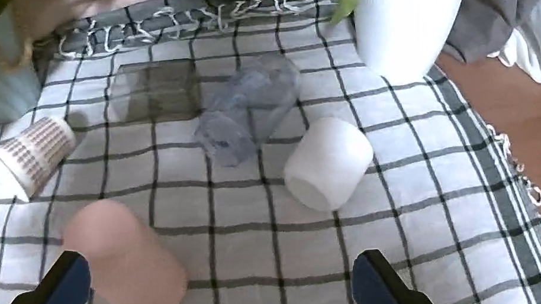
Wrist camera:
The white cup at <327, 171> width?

6.5cm

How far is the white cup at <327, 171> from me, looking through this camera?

29.2cm

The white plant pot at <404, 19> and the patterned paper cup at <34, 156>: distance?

42.8cm

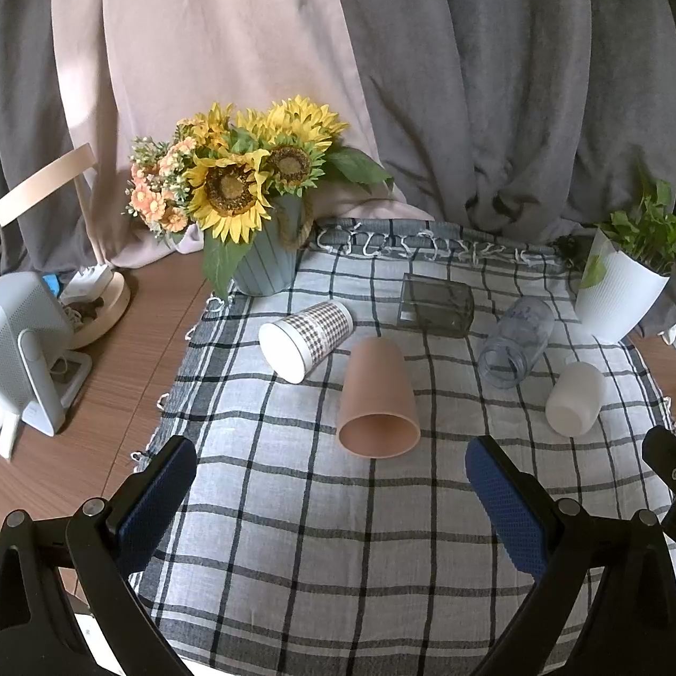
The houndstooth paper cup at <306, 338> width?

6.0cm

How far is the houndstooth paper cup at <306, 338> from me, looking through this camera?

33.4cm

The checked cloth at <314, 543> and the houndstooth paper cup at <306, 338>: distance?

19.9cm

